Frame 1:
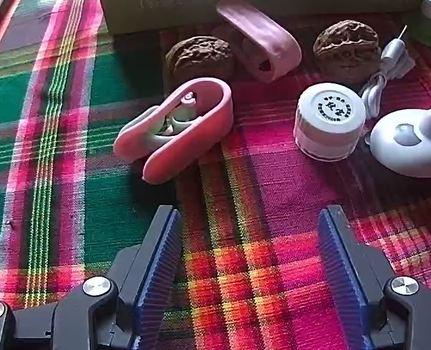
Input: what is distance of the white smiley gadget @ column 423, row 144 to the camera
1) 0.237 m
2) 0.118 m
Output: 2) 0.118 m
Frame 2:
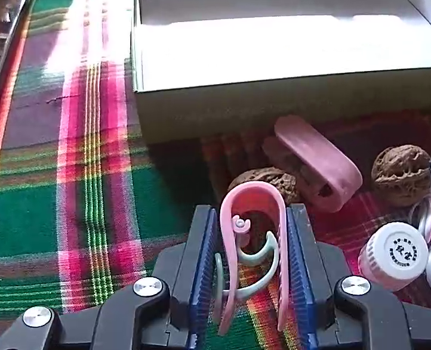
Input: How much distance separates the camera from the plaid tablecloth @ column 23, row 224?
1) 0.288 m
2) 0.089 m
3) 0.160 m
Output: 3) 0.160 m
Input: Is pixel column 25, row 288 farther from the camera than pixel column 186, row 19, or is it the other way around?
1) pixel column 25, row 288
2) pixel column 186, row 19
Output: 2) pixel column 186, row 19
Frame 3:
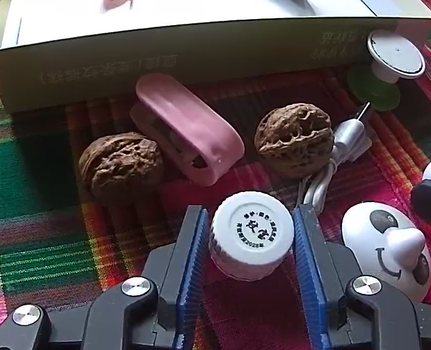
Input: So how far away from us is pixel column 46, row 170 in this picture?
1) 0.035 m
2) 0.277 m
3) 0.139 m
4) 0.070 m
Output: 3) 0.139 m
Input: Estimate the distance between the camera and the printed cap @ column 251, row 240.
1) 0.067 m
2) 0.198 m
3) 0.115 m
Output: 3) 0.115 m
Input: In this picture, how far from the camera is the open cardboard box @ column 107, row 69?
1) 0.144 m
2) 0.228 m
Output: 1) 0.144 m
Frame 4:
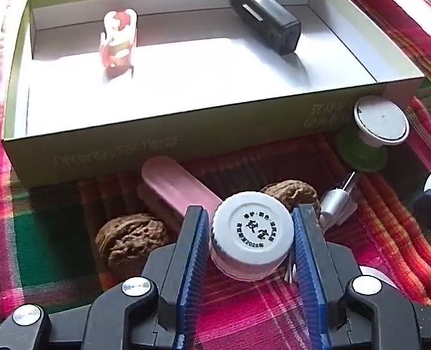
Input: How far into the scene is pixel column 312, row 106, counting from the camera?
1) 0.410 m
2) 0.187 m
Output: 2) 0.187 m
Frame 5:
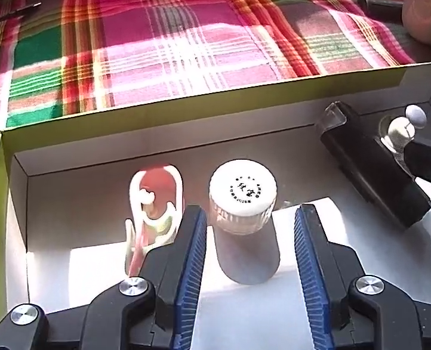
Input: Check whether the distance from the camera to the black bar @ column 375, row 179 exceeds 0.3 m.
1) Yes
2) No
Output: 2) No
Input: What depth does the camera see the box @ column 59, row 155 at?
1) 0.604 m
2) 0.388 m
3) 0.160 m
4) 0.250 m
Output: 3) 0.160 m
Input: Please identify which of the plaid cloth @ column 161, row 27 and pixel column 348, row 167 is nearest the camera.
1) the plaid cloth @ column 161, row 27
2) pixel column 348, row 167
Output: 2) pixel column 348, row 167
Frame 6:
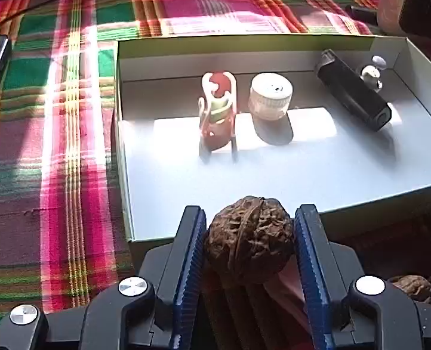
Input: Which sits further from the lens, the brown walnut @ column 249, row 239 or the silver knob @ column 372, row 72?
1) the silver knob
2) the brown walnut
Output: 1) the silver knob
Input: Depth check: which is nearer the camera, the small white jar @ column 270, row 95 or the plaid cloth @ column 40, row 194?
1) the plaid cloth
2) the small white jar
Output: 1) the plaid cloth
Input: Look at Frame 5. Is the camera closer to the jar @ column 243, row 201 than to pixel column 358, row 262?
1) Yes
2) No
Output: 2) No
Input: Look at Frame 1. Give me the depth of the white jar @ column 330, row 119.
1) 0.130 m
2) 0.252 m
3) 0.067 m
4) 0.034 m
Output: 1) 0.130 m
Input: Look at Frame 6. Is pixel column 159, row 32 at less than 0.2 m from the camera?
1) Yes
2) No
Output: 2) No
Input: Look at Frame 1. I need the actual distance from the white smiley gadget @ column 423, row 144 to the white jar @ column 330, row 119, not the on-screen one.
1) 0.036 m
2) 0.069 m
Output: 1) 0.036 m
